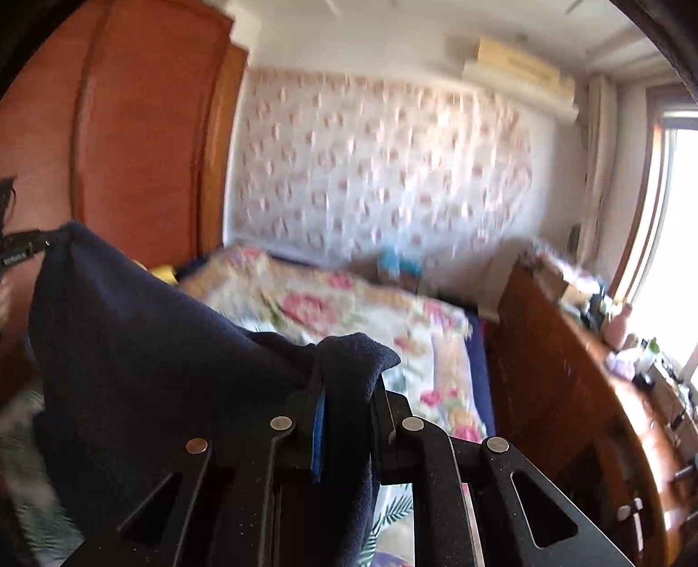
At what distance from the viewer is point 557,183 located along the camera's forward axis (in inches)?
61.96

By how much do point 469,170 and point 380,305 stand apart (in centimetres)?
121.1

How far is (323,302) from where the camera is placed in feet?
4.19

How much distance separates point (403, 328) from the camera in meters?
1.22

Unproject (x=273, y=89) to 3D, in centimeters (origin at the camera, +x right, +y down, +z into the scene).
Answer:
(-59.3, -157.4, 178.9)

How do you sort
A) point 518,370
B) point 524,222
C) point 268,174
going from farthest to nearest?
point 268,174 → point 524,222 → point 518,370

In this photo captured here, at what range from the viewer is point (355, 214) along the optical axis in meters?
2.06

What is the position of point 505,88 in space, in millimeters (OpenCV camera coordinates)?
(1058, -1344, 1318)

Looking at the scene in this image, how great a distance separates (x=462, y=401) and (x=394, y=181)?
5.102 feet

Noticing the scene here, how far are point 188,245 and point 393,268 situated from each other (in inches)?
52.35

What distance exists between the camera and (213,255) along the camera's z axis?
141.1cm

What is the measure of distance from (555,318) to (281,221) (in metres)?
2.07

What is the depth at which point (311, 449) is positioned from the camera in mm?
66

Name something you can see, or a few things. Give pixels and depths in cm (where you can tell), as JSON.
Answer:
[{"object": "flowered bed", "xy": [348, 318], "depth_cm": 121.1}, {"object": "garment", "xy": [146, 340]}]

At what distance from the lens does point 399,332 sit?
3.892ft

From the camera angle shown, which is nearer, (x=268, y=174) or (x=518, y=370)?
(x=518, y=370)

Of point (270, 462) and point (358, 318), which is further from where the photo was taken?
point (358, 318)

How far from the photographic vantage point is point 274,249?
2.31 m
